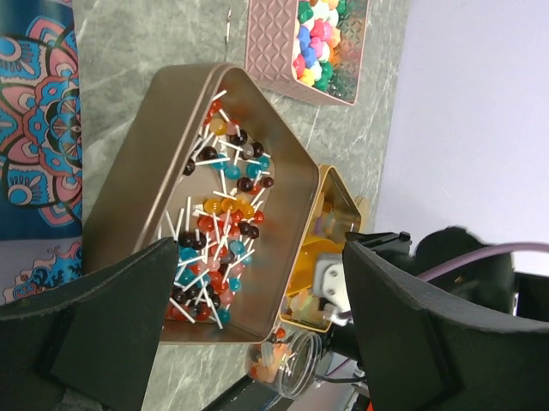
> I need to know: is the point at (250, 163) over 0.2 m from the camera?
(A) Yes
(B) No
A
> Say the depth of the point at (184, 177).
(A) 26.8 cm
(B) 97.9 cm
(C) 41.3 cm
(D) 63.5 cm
A
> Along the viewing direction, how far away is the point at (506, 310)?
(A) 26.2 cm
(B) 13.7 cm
A
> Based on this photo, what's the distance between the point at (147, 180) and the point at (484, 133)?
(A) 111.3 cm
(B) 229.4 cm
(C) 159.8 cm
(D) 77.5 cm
D
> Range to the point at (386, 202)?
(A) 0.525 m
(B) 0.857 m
B
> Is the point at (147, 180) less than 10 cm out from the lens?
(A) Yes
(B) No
B
